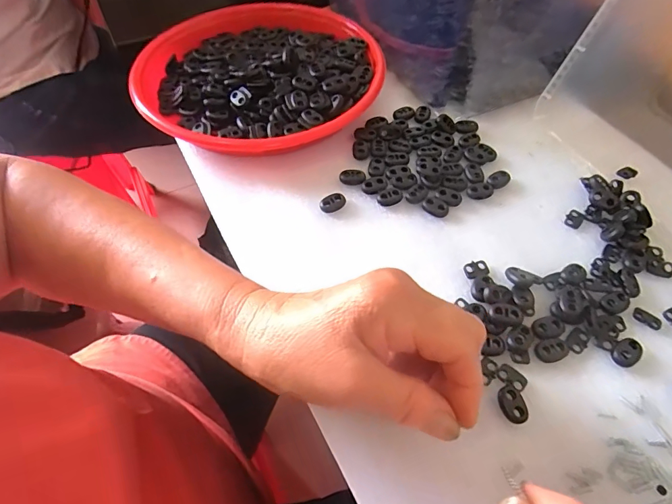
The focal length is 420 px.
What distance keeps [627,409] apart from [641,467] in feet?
0.103

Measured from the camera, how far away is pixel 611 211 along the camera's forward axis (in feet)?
1.096

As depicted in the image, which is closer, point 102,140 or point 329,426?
point 329,426

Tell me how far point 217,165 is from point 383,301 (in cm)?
23.8

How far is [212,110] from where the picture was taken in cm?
37.8

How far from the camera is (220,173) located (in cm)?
36.0

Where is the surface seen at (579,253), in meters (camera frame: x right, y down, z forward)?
(0.185, 0.001, 0.318)

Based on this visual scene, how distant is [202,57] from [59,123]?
18.08 inches

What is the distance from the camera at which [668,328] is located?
286mm

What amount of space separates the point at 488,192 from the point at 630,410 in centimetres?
17.9

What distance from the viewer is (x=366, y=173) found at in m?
0.354

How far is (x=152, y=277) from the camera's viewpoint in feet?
0.784

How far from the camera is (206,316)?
222 millimetres

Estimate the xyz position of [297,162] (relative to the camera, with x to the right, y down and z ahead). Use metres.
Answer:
(-0.033, -0.078, 0.365)

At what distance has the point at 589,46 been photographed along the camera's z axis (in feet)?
1.118

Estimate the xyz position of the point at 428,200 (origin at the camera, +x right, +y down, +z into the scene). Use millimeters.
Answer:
(75, -42, 340)

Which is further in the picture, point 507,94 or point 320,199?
point 507,94

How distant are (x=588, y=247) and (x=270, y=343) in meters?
0.261

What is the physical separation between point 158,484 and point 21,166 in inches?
8.84

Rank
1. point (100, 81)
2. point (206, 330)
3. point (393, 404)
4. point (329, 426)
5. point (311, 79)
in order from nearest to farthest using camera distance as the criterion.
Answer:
point (393, 404) < point (206, 330) < point (329, 426) < point (311, 79) < point (100, 81)

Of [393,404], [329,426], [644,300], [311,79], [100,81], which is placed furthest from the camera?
[100,81]

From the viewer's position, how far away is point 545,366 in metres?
0.271

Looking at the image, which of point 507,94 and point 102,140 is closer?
point 507,94
